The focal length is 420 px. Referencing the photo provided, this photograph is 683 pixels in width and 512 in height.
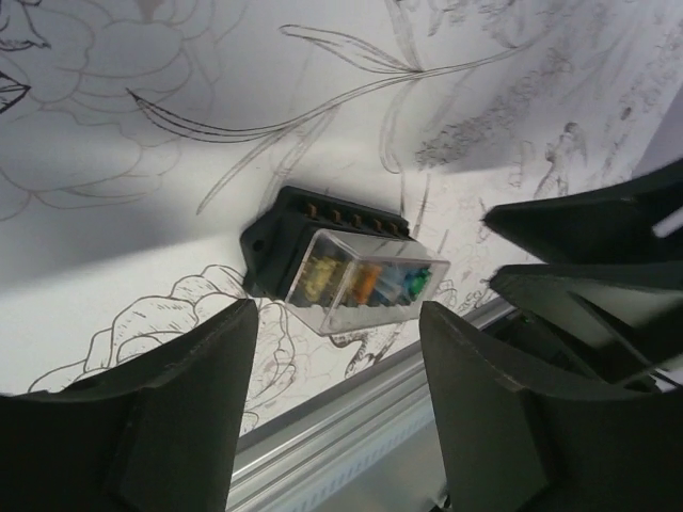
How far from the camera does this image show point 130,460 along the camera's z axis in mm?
64

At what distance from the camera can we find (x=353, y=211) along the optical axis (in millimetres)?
202

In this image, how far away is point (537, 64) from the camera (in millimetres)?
268

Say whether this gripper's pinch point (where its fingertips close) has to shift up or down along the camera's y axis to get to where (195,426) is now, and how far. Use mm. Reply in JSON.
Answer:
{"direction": "down", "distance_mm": 19}

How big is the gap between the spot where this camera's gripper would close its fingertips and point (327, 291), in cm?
2.3

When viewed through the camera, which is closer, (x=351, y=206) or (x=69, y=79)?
(x=69, y=79)

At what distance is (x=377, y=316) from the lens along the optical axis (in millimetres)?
204

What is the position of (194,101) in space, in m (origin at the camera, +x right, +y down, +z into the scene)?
(-0.049, -0.051, 0.137)

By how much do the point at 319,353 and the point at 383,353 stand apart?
8.0 cm

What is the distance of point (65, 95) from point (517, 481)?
14.0cm

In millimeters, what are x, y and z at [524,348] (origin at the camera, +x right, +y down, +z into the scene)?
(206, 102, 470)

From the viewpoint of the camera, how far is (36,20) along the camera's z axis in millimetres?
102

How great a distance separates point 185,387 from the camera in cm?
8.5

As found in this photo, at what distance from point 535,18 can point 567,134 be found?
147mm

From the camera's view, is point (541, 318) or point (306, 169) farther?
point (541, 318)

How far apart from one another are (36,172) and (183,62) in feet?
0.175

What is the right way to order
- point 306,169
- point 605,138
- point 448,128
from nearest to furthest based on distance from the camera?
point 306,169
point 448,128
point 605,138

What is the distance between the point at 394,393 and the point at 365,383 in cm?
5.8

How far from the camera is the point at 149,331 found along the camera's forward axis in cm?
17.0

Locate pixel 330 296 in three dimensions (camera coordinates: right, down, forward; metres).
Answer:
(-0.005, 0.016, 0.173)

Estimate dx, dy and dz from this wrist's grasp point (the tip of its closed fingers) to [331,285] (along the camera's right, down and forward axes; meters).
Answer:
(0.002, -0.007, 0.022)

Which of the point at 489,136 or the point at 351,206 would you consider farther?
the point at 489,136

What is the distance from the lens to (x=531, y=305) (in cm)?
20.2

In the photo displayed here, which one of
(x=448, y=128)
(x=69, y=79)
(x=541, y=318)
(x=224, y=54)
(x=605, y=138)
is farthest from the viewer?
(x=605, y=138)

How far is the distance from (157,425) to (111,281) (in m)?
0.094

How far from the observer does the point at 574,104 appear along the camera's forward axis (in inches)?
13.30

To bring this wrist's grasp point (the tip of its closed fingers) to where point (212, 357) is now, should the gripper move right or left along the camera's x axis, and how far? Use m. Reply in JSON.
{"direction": "left", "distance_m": 0.025}
